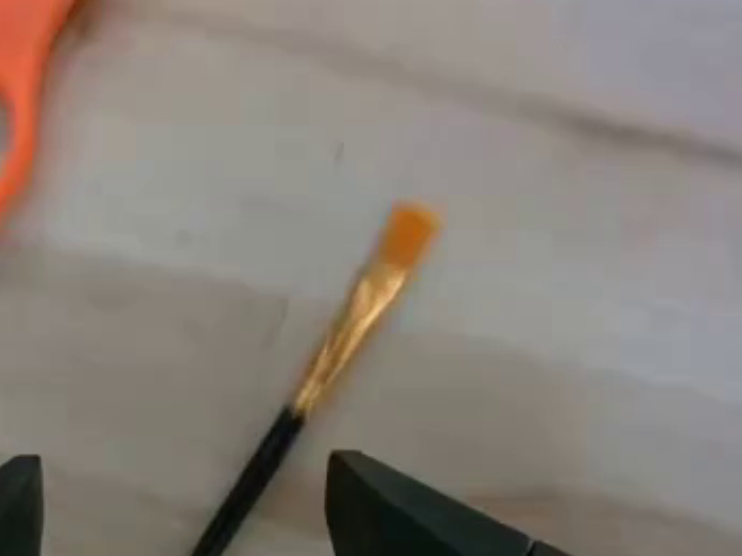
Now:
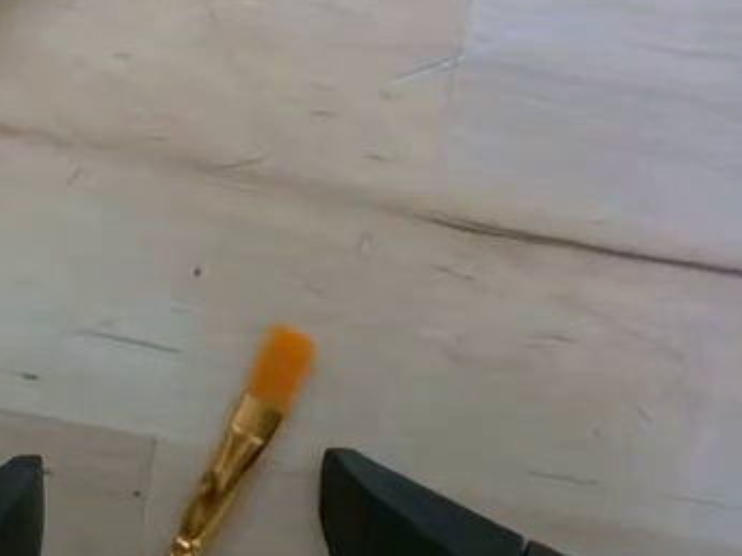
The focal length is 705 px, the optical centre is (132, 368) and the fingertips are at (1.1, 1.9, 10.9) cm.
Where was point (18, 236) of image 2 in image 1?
[181, 112]
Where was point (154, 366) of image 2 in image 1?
[293, 233]
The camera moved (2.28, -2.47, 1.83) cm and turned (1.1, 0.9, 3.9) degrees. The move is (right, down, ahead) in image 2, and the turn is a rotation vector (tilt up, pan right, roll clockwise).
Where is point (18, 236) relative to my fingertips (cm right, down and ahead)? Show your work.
Match in image 1: (181, 112)
Lens distortion: small
Without the rotation = (181, 112) rotated by (-1.1, -0.9, -3.9) degrees = (153, 125)
Parallax in x = 153 - 18 = 135 px
Pixels from centre = 153 - 132 = 21 px
Depth = (focal length * move right - pixels from centre * move ahead) / parallax = (705 * 2.28 - 21 * 1.83) / 135 = (1607.4 - 38.43) / 135 = 1568.97 / 135 = 11.6 cm
Right of the camera = (x - centre x) * depth / focal length = (18 - 132) * 11.6 / 705 = -1.9 cm
Down from the camera = (y - centre y) * depth / focal length = (236 - 368) * 11.6 / 705 = -2.2 cm
Offset = (right, down, depth) - fingertips = (-1.9, -2.2, 11.6) - (1.1, 1.9, 10.9) = (-3.0, -4.1, 0.7) cm
Is that point where the fingertips would close? no
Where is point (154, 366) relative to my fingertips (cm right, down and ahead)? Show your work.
Match in image 1: (293, 233)
Lens distortion: small
Without the rotation = (293, 233) rotated by (-1.1, -0.9, -3.9) degrees = (272, 237)
Parallax in y = 237 - 366 = -129 px
Pixels from centre = 237 - 368 = -131 px
Depth = (focal length * move down - pixels from centre * move ahead) / parallax = (705 * (-2.47) - (-131) * 1.83) / (-129) = (-1741.35 - (-239.73)) / (-129) = -1501.62 / (-129) = 11.6 cm
Right of the camera = (x - centre x) * depth / focal length = (154 - 132) * 11.6 / 705 = 0.4 cm
Down from the camera = (y - centre y) * depth / focal length = (366 - 368) * 11.6 / 705 = 0.0 cm
Offset = (right, down, depth) - fingertips = (0.4, 0.0, 11.6) - (1.1, 1.9, 10.9) = (-0.7, -1.9, 0.7) cm
Is that point where the fingertips would close? maybe
